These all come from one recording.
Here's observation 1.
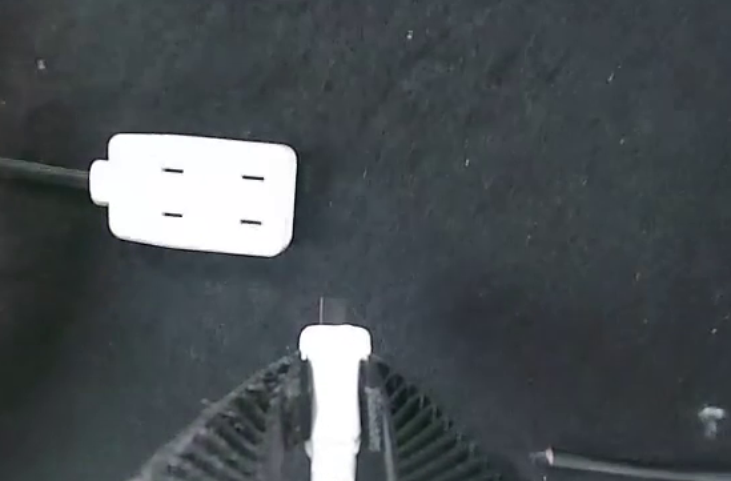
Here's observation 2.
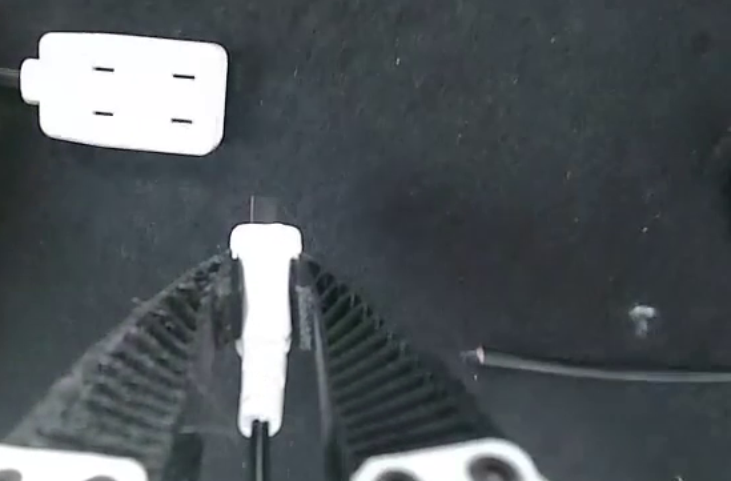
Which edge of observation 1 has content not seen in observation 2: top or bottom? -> Top.
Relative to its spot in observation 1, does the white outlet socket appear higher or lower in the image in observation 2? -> Higher.
